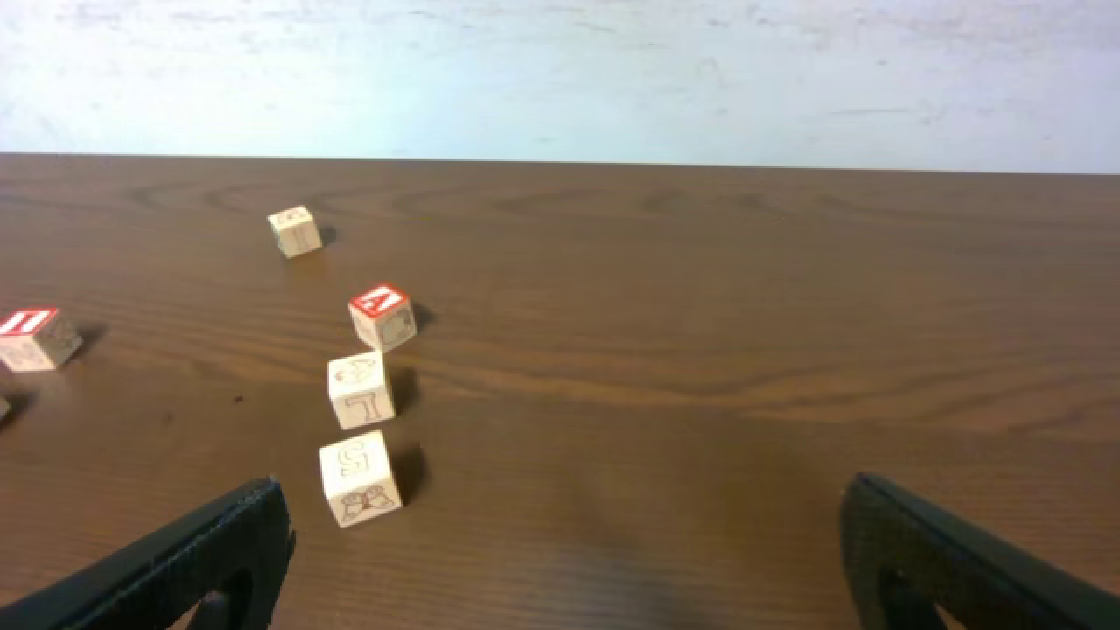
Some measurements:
Operator: teleop here, will the cube at pixel column 359, row 487 fit between the pads at 2 cm open?
Robot: no
